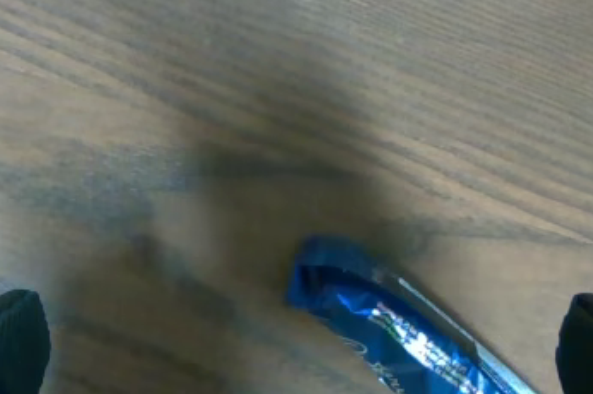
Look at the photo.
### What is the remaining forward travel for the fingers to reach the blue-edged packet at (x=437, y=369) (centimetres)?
about 5.7 cm

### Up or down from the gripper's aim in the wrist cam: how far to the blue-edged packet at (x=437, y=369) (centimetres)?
7.9 cm down

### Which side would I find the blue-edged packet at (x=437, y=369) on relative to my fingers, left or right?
right

